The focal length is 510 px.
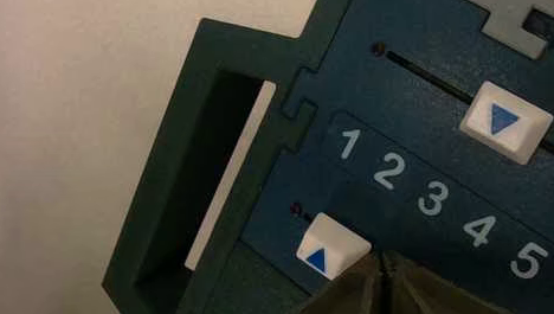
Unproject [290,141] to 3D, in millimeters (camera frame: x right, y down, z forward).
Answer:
(5, -5, 158)

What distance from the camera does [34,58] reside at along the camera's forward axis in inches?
14.25

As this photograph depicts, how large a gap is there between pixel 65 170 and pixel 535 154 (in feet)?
1.02

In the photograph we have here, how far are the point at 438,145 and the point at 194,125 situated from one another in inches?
3.36

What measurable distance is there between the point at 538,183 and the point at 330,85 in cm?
6.4

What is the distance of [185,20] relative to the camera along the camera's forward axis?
29.0cm

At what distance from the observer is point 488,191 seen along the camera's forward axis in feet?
0.42

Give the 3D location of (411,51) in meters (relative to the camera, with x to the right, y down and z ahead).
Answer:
(0.037, -0.029, 0.135)

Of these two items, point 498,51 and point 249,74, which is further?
point 249,74

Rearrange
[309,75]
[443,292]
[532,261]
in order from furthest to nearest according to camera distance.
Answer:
[309,75]
[532,261]
[443,292]

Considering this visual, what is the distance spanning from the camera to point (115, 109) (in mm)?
326

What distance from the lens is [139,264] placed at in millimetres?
200

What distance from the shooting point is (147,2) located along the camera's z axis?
303mm

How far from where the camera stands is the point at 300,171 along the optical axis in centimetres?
15.7

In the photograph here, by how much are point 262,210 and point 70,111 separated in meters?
0.23

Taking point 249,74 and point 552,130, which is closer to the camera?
point 552,130

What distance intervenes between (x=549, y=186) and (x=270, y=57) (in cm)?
9.0

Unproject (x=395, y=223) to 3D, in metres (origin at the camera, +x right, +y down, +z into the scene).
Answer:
(0.035, 0.019, 0.142)

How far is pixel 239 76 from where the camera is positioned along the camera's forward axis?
0.18 meters

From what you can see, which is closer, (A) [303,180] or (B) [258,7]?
(A) [303,180]

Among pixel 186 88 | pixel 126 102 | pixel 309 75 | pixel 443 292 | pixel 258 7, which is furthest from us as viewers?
pixel 126 102

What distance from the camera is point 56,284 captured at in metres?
0.37

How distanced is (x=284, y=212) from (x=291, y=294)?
2.7 centimetres
